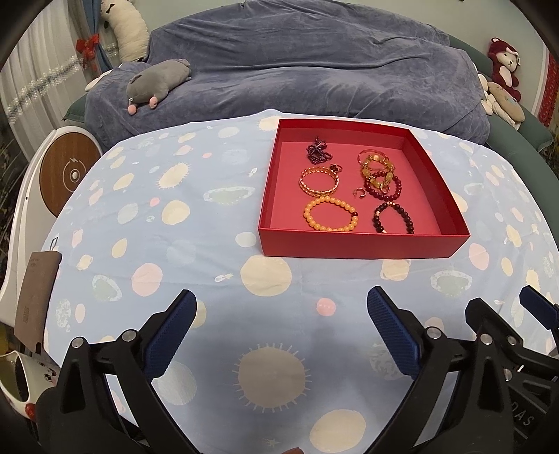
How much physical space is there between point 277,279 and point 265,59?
122.8 cm

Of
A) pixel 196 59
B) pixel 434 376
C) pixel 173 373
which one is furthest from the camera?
pixel 196 59

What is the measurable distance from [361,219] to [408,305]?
123 mm

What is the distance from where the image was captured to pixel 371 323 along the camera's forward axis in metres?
0.184

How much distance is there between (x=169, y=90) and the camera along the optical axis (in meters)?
0.836

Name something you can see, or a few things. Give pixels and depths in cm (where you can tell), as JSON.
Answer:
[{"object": "gold bangle", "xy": [319, 180]}, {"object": "red tray", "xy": [356, 243], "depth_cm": 20.1}, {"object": "small ring", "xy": [360, 192]}, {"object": "orange bracelet", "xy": [330, 214]}, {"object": "blue cover", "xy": [314, 70], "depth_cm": 86.0}]

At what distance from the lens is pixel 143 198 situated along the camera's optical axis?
31.3 cm

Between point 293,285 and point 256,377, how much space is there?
0.332 ft

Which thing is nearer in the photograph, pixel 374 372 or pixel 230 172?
pixel 374 372

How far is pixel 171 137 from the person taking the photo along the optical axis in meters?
0.440

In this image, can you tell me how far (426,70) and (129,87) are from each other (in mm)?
1596

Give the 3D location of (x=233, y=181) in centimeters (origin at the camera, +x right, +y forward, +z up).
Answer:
(-7.1, 31.8, 7.0)

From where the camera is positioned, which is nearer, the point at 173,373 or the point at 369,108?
the point at 173,373

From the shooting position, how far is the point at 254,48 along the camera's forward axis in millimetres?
900

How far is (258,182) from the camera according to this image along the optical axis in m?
0.312

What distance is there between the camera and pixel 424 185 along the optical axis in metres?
0.280

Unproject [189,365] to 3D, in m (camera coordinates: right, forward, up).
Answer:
(-0.089, 0.166, -0.136)

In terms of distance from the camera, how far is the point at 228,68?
0.982 m
